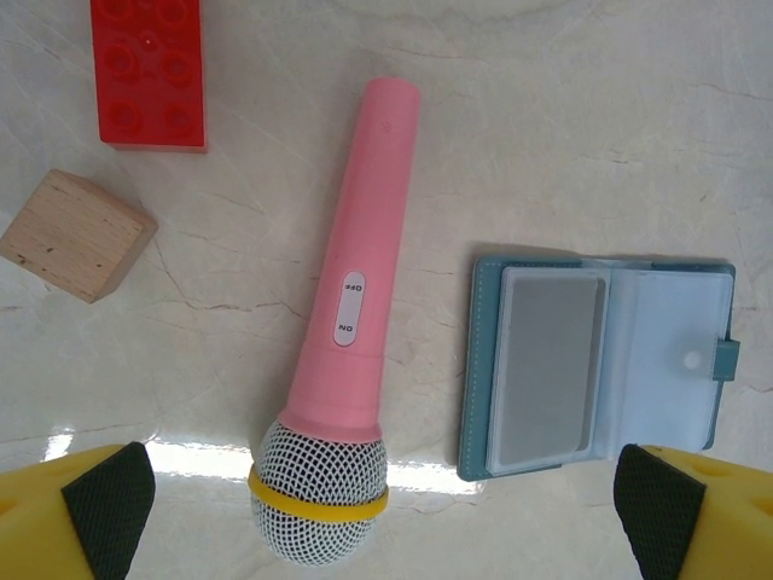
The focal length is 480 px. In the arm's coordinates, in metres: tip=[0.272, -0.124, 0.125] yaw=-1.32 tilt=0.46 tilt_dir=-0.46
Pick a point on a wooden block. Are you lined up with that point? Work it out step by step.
Wooden block: pixel (76, 236)
Where the gripper would land: (313, 370)
Offset right in the picture: about -0.070 m
Offset up in the picture: about 0.047 m
Picture right, in the arm's axes = (cos(yaw), sin(yaw)) = (cos(-1.32), sin(-1.32)) = (0.248, -0.969)
Picture up, in the arm's axes = (-sin(yaw), cos(yaw)) = (0.969, 0.248)
Move = offset right * picture right + offset up * picture up = -0.070 * (0.248, -0.969) + 0.047 * (0.969, 0.248) = (0.028, 0.079) m
New position = tip + move = (0.272, -0.124) + (0.028, 0.079) = (0.300, -0.045) m
Length of the move = sqrt(0.028^2 + 0.079^2) = 0.084 m
Lined up (within 0.02 m)? 0.084 >= 0.02, so no
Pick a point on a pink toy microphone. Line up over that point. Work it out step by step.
Pink toy microphone: pixel (318, 476)
Where the gripper would land: (313, 370)
Offset right in the picture: about -0.001 m
Offset up in the picture: about -0.033 m
Picture right, in the arm's axes = (cos(yaw), sin(yaw)) = (cos(-1.32), sin(-1.32)) = (0.248, -0.969)
Picture up, in the arm's axes = (-sin(yaw), cos(yaw)) = (0.969, 0.248)
Move = offset right * picture right + offset up * picture up = -0.001 * (0.248, -0.969) + (-0.033) * (0.969, 0.248) = (-0.032, -0.007) m
New position = tip + move = (0.272, -0.124) + (-0.032, -0.007) = (0.240, -0.131) m
Length of the move = sqrt((-0.032)^2 + (-0.007)^2) = 0.033 m
Lined up before the move (within 0.02 m)? 0.033 >= 0.02, so no
